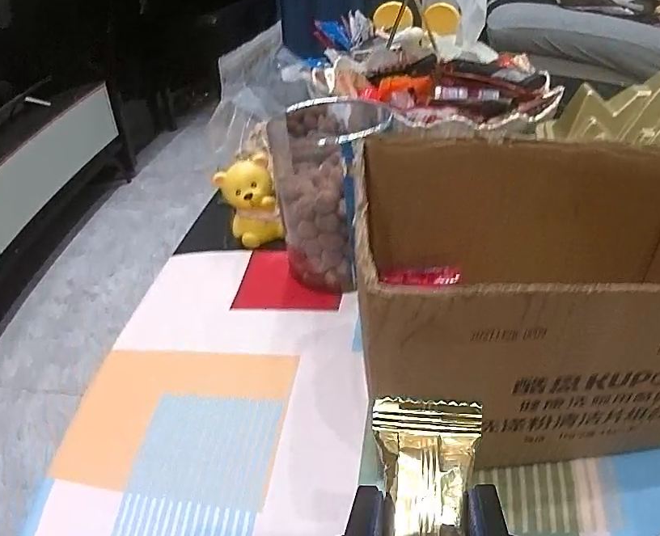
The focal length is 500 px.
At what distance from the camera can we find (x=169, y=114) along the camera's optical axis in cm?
208.2

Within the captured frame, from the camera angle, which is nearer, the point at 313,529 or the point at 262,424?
the point at 313,529

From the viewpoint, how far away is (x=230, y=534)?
0.26m

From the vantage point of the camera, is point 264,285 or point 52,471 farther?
point 264,285

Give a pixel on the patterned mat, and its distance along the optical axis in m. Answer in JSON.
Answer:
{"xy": [205, 439], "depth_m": 0.320}

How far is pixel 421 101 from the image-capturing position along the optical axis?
19.27 inches

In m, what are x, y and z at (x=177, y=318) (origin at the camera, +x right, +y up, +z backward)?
(-0.135, -0.040, -0.424)

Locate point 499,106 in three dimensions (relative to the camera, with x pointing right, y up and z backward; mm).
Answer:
(162, 170, -467)

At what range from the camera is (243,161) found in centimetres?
48.2

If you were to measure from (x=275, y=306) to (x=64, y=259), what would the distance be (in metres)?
1.22

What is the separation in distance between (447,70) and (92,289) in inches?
40.95

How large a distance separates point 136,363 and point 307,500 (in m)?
0.20

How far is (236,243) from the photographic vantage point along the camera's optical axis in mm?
505

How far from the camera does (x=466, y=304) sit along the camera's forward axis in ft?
0.60

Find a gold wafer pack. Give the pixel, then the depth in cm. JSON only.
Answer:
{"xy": [426, 495], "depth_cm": 11.0}

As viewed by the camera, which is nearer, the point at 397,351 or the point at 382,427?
the point at 382,427

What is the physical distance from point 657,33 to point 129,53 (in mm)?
1997

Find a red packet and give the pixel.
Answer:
(422, 274)

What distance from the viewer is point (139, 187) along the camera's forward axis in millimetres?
1655

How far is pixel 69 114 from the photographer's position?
133.2 centimetres
